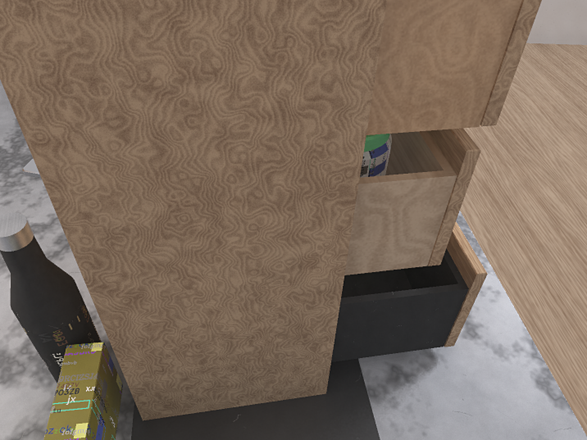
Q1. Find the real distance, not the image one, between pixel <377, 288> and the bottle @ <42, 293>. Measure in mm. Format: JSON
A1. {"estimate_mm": 394}

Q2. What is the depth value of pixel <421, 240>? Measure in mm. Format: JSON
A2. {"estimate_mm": 437}

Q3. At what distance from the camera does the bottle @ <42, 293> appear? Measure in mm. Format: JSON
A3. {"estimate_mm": 439}

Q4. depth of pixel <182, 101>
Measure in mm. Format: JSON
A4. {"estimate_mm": 275}

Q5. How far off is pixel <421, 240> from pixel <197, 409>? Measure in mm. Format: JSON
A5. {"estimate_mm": 301}

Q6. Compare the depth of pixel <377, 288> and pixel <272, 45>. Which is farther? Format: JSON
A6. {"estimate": "pixel <377, 288>"}

